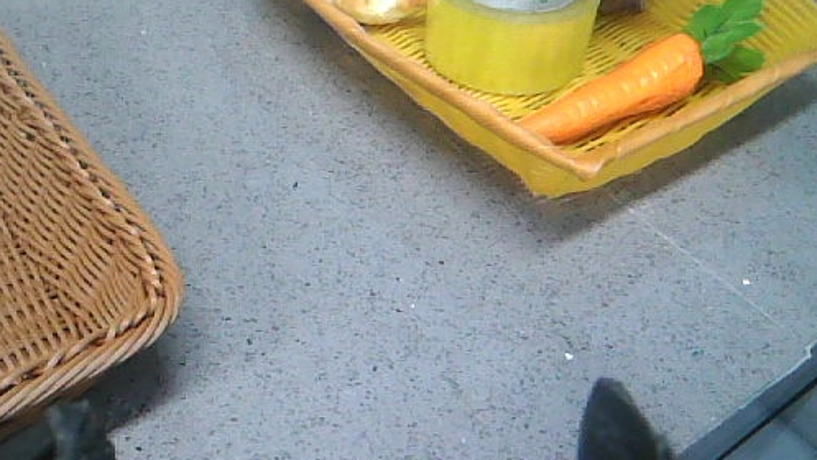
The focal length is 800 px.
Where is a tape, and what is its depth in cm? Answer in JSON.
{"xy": [526, 46], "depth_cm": 49.9}
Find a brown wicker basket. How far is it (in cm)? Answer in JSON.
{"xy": [5, 270], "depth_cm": 38.7}
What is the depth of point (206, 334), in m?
0.389
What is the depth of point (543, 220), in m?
0.459
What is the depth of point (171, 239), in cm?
43.0
